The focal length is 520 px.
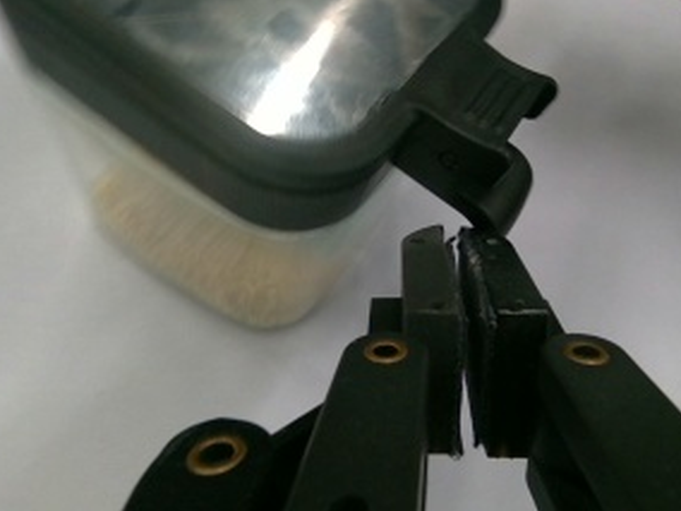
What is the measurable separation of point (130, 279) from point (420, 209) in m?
0.094

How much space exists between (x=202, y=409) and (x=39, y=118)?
3.98 inches

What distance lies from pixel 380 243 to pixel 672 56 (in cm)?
19.4

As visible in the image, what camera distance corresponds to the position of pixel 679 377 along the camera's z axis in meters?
0.173

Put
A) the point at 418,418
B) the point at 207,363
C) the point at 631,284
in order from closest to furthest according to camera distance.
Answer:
1. the point at 418,418
2. the point at 207,363
3. the point at 631,284

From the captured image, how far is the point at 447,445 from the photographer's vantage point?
0.255ft

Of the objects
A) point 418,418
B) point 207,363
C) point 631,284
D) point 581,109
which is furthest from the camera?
point 581,109

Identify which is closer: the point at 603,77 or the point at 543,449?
the point at 543,449

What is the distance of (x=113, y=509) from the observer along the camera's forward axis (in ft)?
0.427

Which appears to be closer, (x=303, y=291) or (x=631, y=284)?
(x=303, y=291)

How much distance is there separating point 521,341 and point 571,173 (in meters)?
0.150

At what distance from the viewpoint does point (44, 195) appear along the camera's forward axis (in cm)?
15.9

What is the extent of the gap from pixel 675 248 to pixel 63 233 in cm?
21.6

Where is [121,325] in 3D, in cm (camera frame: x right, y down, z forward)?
(-5.9, 1.9, 14.8)

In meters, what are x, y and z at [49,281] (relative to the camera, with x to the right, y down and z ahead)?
(-0.078, 0.007, 0.149)

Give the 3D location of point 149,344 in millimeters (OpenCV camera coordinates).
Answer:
(-51, 24, 147)

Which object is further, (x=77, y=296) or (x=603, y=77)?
(x=603, y=77)

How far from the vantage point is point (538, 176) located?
0.197m

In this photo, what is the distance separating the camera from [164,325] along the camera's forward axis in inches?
5.88

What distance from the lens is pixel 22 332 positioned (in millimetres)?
143

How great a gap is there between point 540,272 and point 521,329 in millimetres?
115

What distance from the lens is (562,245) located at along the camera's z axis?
0.611 ft

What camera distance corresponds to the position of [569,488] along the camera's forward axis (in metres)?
0.065
